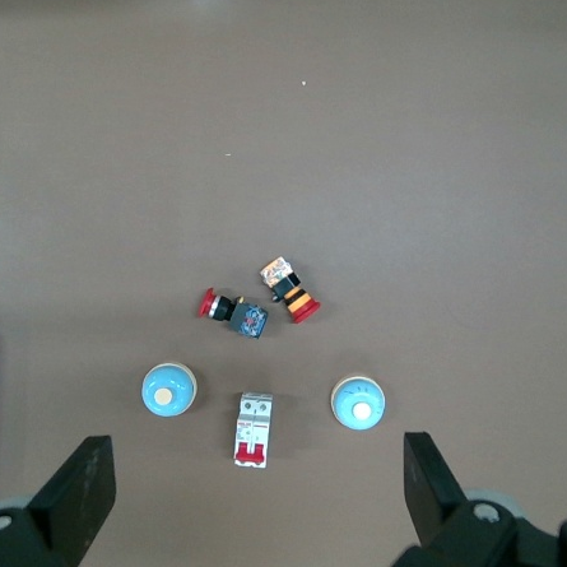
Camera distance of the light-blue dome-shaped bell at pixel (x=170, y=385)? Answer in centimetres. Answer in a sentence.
The light-blue dome-shaped bell at pixel (x=170, y=385) sits 56.5 centimetres from the camera.

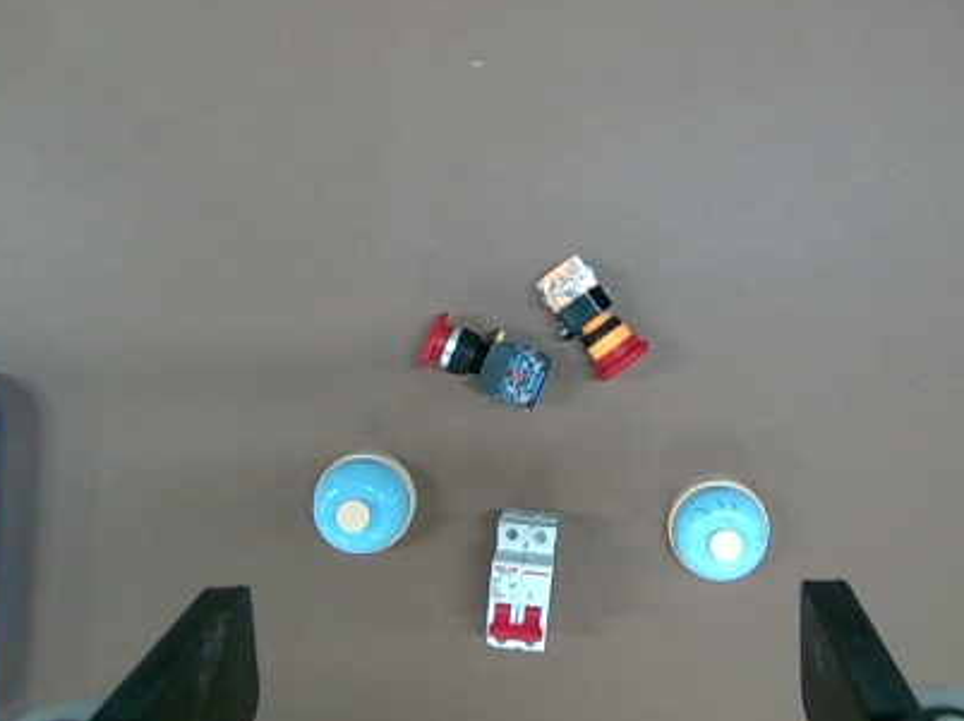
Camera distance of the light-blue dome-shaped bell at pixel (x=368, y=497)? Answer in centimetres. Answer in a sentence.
The light-blue dome-shaped bell at pixel (x=368, y=497) sits 56.6 centimetres from the camera.

